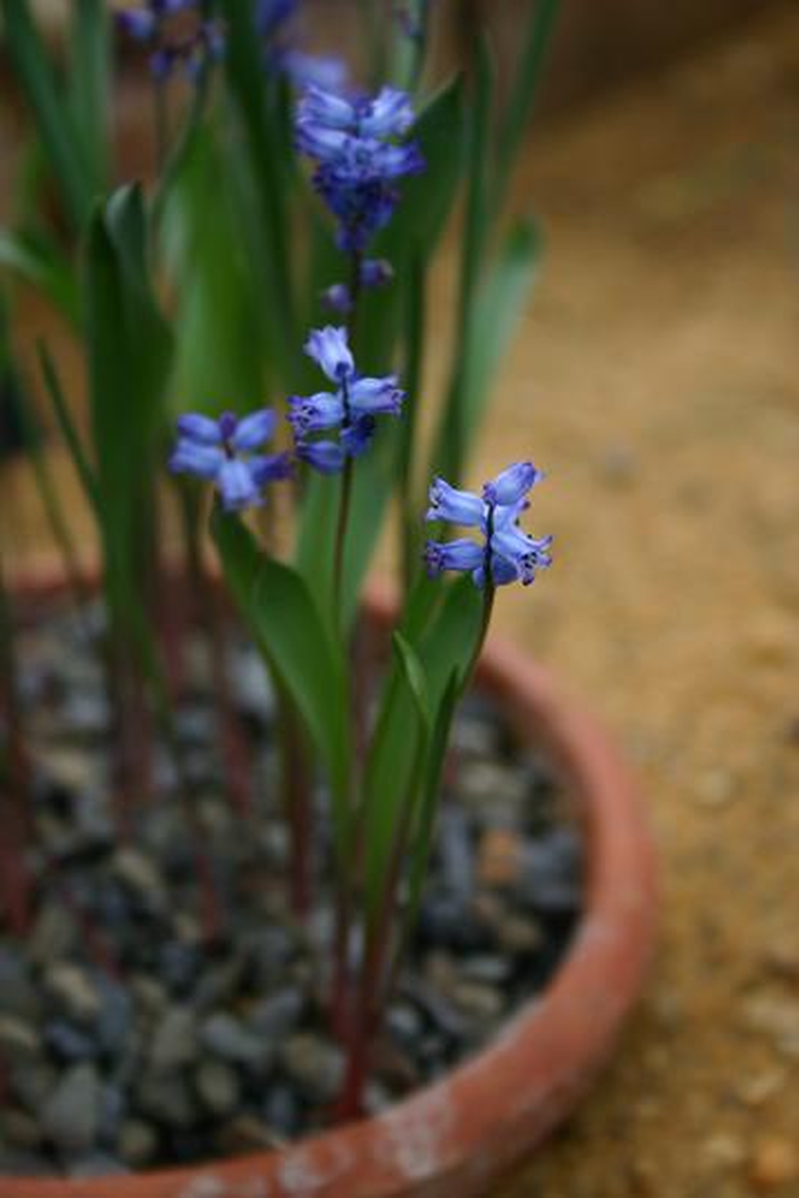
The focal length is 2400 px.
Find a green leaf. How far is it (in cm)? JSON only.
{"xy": [470, 272], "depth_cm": 52.8}
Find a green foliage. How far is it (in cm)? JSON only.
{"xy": [123, 393], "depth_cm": 49.7}
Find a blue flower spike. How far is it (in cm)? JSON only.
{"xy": [359, 161], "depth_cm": 43.0}
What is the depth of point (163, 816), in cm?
60.4
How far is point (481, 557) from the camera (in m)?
0.40
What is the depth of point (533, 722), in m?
0.63
